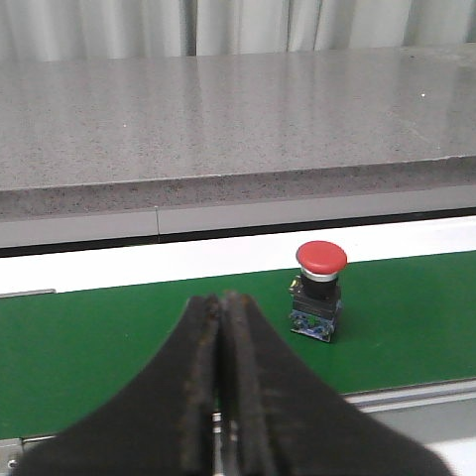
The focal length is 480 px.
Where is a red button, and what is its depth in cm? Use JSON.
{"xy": [318, 257], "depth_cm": 36.4}
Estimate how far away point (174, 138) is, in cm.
69.4
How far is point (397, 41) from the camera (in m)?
1.19
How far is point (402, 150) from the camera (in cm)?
64.1
